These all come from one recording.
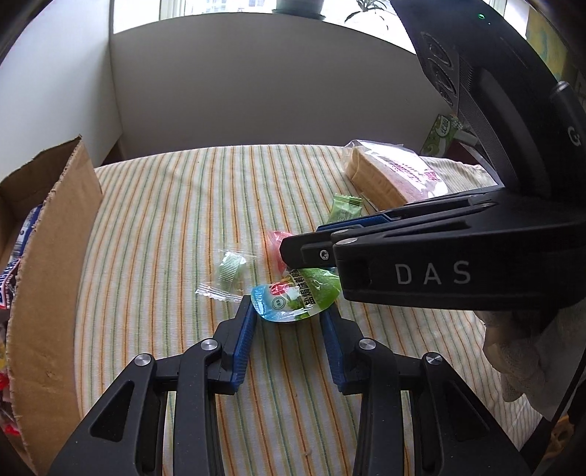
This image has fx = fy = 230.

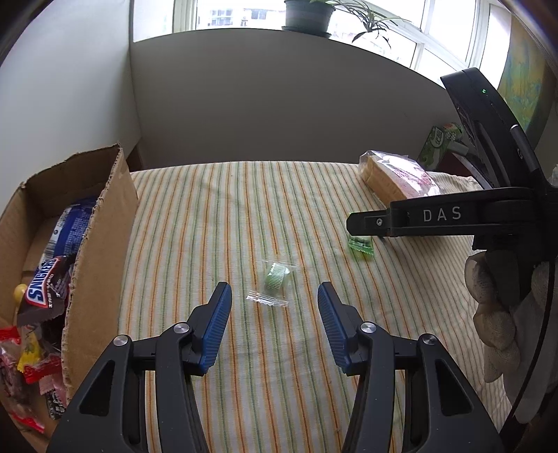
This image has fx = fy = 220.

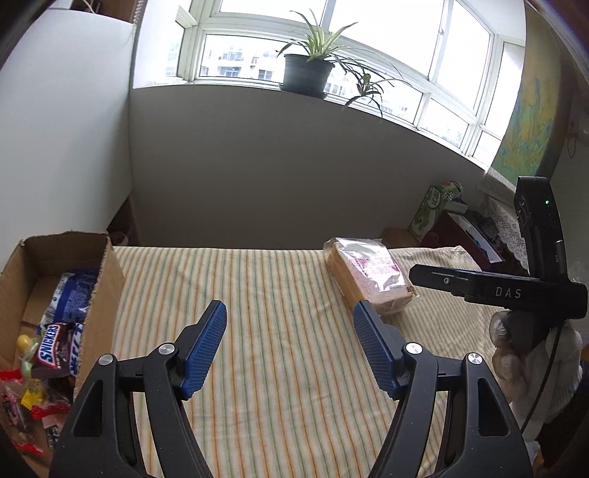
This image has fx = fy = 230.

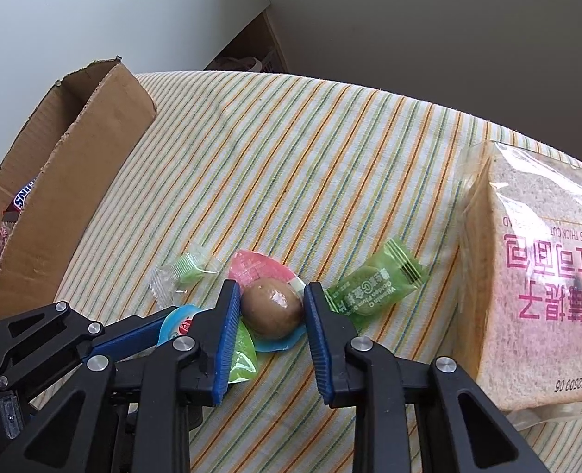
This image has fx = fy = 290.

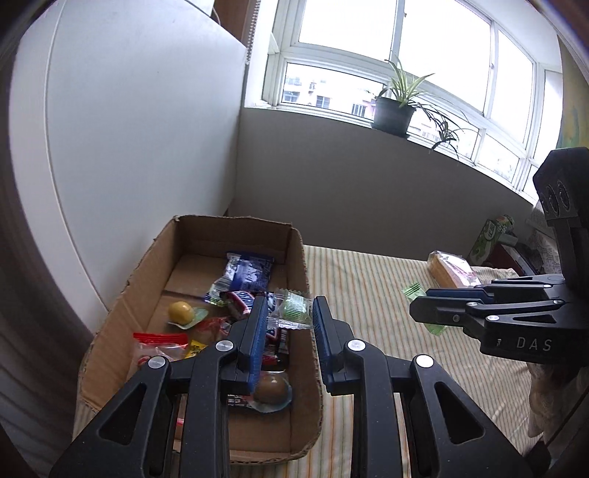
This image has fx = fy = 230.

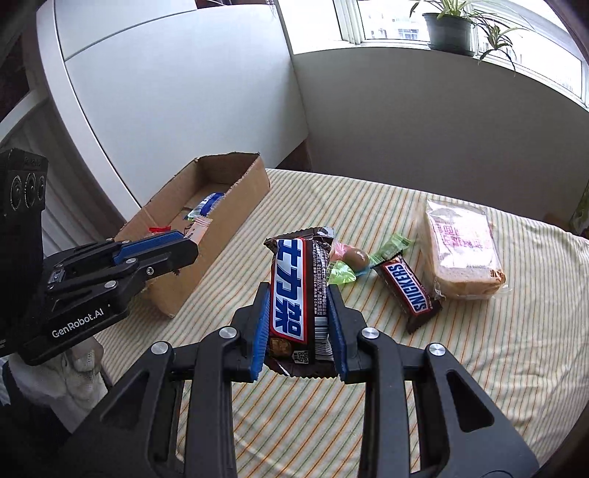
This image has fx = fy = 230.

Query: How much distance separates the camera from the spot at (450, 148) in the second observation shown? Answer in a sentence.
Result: Seen from the camera, the spot at (450, 148) in the second observation shown lies at a depth of 608 mm.
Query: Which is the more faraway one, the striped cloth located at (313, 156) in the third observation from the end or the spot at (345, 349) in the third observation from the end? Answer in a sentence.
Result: Comparing the spot at (345, 349) in the third observation from the end and the striped cloth located at (313, 156) in the third observation from the end, the more distant object is the striped cloth located at (313, 156) in the third observation from the end.
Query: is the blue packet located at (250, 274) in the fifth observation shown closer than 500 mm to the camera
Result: yes
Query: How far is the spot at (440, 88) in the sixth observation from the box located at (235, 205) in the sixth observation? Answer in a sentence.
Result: A straight line from the spot at (440, 88) in the sixth observation to the box located at (235, 205) in the sixth observation would be 610 mm long.
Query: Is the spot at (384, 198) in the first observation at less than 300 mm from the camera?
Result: yes
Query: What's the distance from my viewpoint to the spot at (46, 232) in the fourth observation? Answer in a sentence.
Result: The spot at (46, 232) in the fourth observation is at a depth of 148 mm.
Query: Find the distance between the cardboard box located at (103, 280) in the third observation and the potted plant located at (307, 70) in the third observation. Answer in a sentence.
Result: The straight-line distance between the cardboard box located at (103, 280) in the third observation and the potted plant located at (307, 70) in the third observation is 638 mm.
